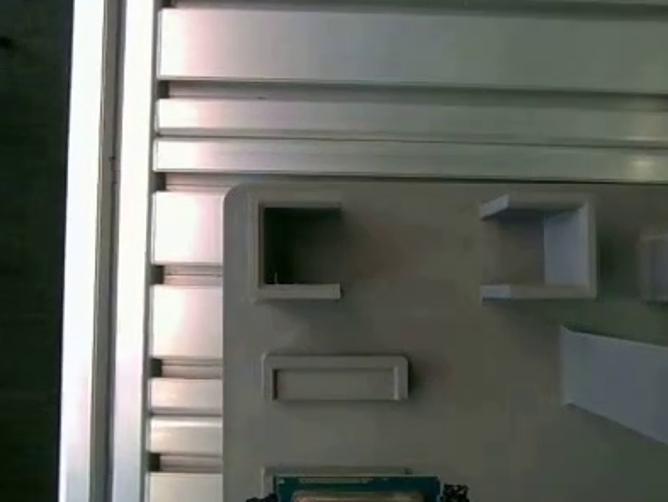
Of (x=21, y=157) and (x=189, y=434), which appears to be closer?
(x=189, y=434)

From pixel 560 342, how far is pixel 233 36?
19.1 cm

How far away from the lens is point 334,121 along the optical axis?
0.959 feet

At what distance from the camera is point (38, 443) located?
111.6 centimetres

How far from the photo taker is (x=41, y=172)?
1144 millimetres

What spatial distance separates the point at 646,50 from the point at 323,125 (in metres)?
0.147

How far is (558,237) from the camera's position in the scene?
270mm

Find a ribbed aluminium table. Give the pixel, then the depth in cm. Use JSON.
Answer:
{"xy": [490, 14], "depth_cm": 29.8}

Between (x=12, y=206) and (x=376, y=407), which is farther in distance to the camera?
(x=12, y=206)

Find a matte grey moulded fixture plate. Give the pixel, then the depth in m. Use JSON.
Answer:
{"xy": [490, 407], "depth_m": 0.282}

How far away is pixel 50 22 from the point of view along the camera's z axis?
1.157 meters

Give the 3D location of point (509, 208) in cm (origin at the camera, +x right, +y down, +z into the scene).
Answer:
(6.5, -1.6, 25.1)

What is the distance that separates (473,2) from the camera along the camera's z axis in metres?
0.299

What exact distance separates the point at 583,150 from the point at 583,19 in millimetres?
59

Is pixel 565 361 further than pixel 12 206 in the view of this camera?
No

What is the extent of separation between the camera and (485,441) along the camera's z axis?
0.923 feet

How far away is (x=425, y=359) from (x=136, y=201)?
0.140m

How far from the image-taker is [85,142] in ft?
0.943

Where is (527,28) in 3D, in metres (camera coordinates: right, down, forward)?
(0.085, -0.098, 0.297)
